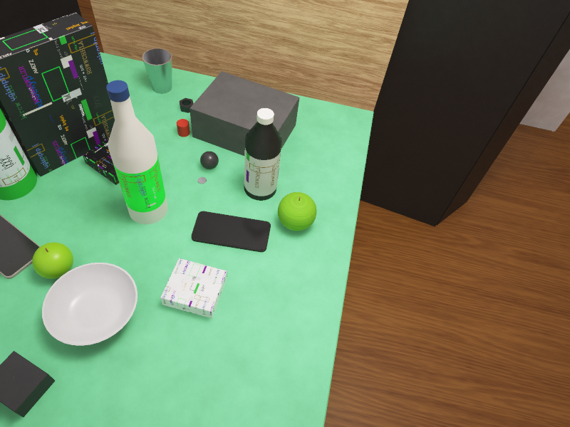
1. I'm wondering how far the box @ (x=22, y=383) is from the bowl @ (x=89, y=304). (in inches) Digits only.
6.1
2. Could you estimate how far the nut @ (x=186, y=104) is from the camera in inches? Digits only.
43.1
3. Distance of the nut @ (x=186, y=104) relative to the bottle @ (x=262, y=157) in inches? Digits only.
14.4
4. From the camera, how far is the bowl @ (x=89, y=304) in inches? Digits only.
30.1
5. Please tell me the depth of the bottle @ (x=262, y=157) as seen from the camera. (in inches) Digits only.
32.9
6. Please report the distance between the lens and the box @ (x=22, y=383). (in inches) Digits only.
25.7
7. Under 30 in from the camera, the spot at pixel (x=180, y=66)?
no
